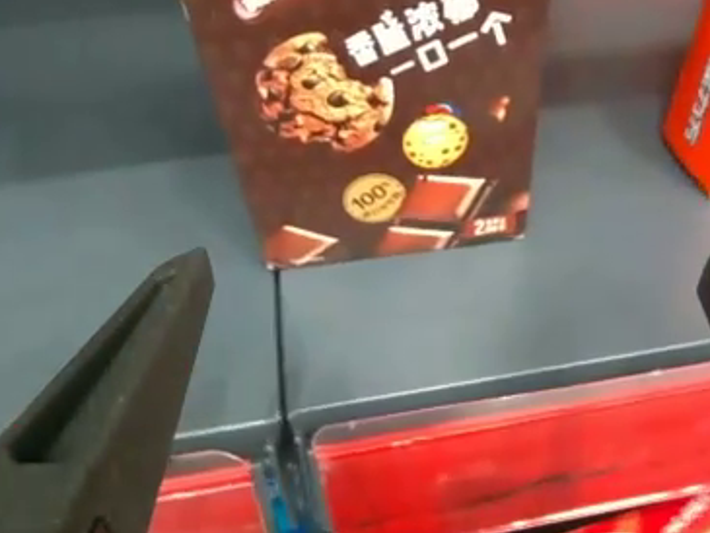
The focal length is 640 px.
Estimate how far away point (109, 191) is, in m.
0.254
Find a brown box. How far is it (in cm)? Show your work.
Position in the image: (368, 37)
Edge pixels: (218, 105), (537, 105)
Span in pixels = 537 - 218 = 319 px
Physical span ~ 9.2 cm
Depth = focal length * physical span / span in pixels = 640 * 9.2 / 319 = 18.5 cm
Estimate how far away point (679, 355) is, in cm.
19.8
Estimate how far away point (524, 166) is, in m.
0.207
